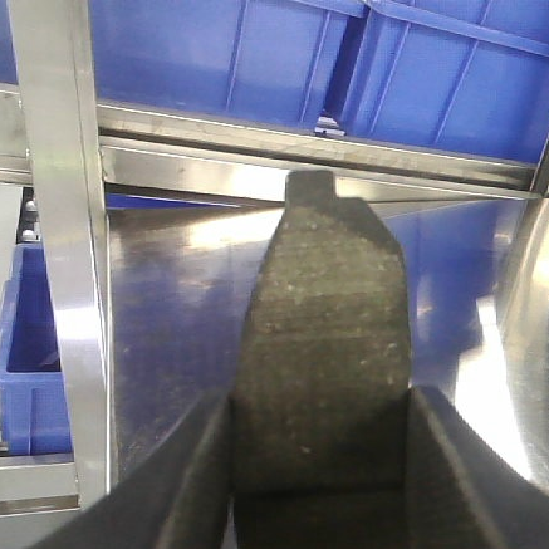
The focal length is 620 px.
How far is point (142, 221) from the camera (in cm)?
65.0
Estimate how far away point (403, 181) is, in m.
0.79
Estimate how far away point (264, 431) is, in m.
0.12
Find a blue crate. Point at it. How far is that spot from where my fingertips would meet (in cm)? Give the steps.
Where the fingertips would meet: at (324, 429), depth ~ 12.0 cm
Blue crate: at (28, 377), depth ~ 84.2 cm
Ahead = object depth - fingertip depth = 84.2 - 12.0 = 72.2 cm
Right of the fingertips ~ -39.7 cm
Down from the fingertips ~ 10.9 cm
Distance = sqrt(ahead**2 + right**2 + down**2) = sqrt(72.2**2 + (-39.7)**2 + 10.9**2) = 83.1 cm
